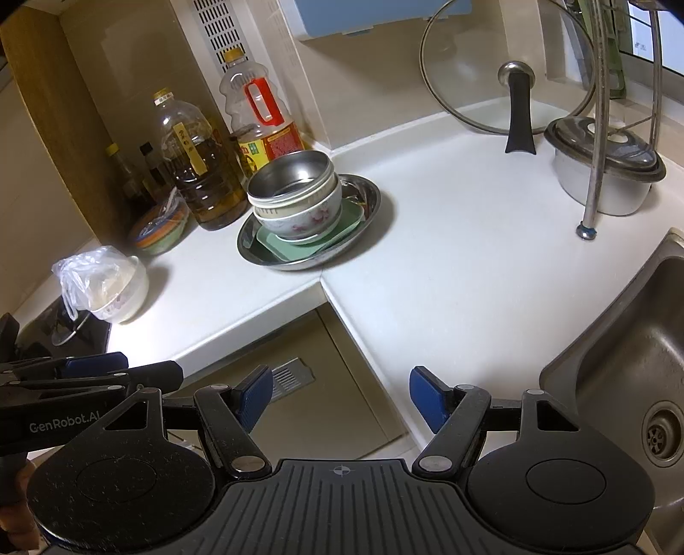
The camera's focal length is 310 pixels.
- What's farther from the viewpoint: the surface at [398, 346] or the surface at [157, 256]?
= surface at [157, 256]
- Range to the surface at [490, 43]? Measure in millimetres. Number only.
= 449
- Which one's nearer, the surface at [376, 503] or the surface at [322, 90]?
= surface at [376, 503]
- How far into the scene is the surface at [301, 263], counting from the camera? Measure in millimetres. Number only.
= 375
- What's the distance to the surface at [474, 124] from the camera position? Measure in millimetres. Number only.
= 524
